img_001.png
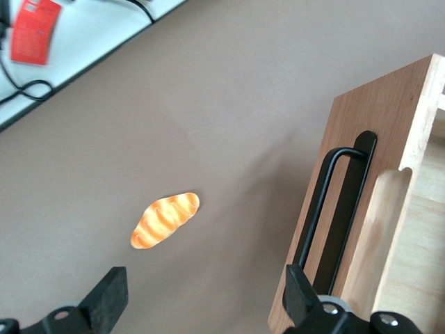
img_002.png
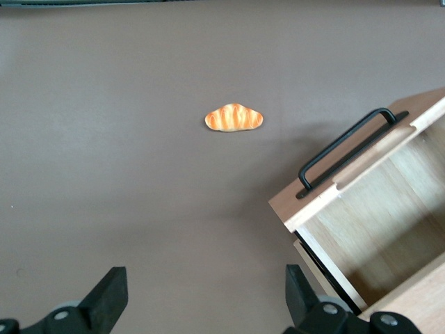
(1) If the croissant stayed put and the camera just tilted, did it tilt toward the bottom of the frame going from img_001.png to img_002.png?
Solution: Yes
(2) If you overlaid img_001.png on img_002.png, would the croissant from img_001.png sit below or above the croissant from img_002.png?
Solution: Below
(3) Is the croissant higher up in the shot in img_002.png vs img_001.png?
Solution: Yes
